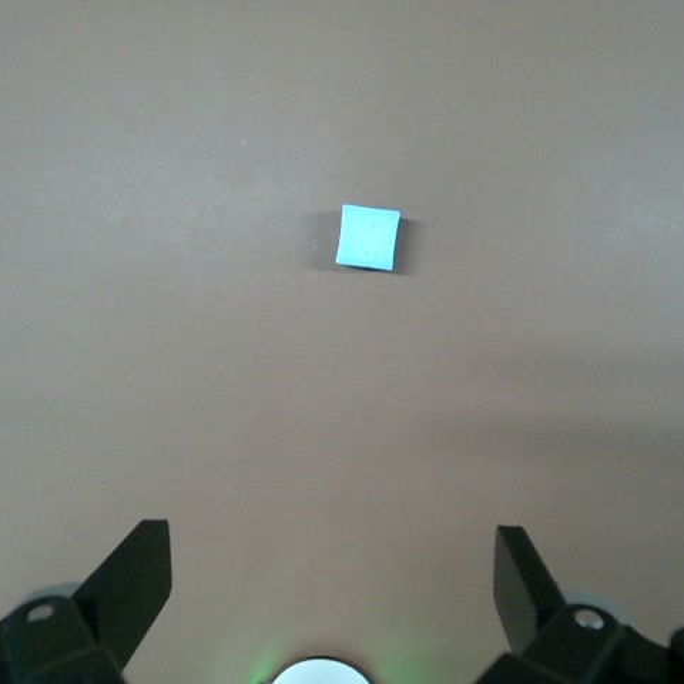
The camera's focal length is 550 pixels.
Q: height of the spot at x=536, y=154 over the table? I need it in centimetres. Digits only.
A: 0.0
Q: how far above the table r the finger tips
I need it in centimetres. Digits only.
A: 48.9
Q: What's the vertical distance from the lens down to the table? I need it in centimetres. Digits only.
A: 64.2
